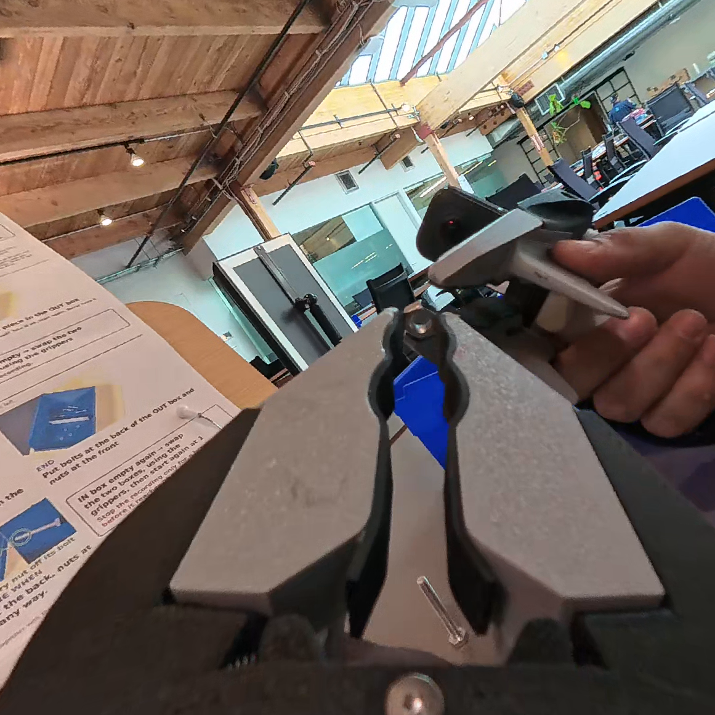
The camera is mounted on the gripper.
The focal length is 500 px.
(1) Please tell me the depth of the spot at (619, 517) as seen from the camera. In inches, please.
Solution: 2.7 inches.
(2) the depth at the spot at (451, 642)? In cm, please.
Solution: 26.9 centimeters.
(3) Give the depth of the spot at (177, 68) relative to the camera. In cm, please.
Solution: 446.6 centimeters.
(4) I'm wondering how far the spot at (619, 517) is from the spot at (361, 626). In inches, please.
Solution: 11.9 inches.
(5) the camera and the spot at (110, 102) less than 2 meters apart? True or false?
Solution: False.
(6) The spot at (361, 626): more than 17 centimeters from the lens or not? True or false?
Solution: True.
